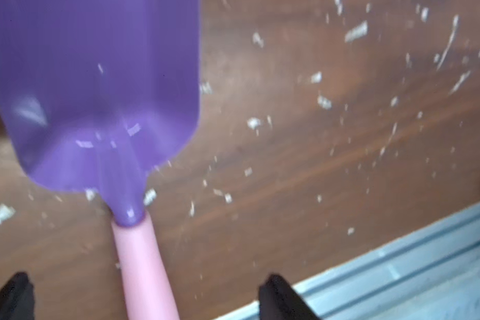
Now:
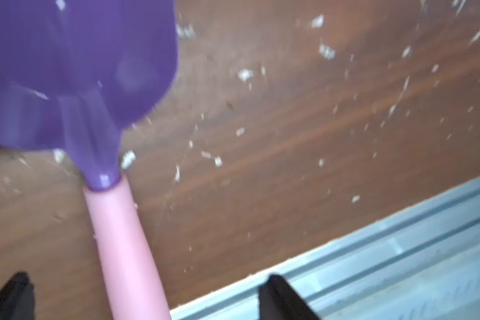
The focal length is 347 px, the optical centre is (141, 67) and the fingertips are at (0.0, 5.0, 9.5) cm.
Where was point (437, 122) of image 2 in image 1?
[423, 162]
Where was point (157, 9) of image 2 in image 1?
[182, 73]
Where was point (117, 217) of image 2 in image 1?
[141, 248]
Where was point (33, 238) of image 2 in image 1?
[63, 267]
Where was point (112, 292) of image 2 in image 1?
[133, 316]
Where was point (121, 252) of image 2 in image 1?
[142, 279]
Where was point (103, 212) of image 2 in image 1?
[129, 245]
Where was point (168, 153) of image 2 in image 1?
[184, 191]
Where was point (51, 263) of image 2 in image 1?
[77, 290]
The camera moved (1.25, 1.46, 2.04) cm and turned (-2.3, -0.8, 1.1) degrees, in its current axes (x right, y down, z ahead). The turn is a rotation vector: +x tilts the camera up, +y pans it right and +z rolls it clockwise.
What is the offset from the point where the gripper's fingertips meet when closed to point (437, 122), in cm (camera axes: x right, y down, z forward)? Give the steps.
Match in image 1: (423, 162)
Lens distortion: small, but non-square pixels can throw off triangulation
Depth by eye ≈ 20.0 cm
Right of the camera ≈ 17.1 cm
Down from the camera ≈ 3.0 cm
Offset = (right, down, depth) − fingertips = (17.1, 3.0, 20.0) − (0.0, 5.0, 9.5) = (17.1, -2.0, 10.5) cm
Between the fingers? no
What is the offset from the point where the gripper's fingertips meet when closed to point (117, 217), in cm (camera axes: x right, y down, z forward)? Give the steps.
Match in image 1: (141, 248)
Lens distortion: small
Without the rotation = (141, 248) rotated by (2.3, 0.8, -1.1) degrees = (149, 231)
Shift in x = 149 − 117 = 32 px
Pixels from centre = 149 − 141 = 8 px
Depth = (focal length × move right − pixels from centre × move ahead) / shift = (347 × 1.25 − 8 × 2.04) / 32 = (433.75 − 16.32) / 32 = 417.43 / 32 = 13.0 cm
Right of the camera ≈ -0.9 cm
Down from the camera ≈ 5.3 cm
Offset = (right, down, depth) − fingertips = (-0.9, 5.3, 13.0) − (0.0, 5.0, 9.5) = (-0.9, 0.3, 3.5) cm
Between the fingers? no
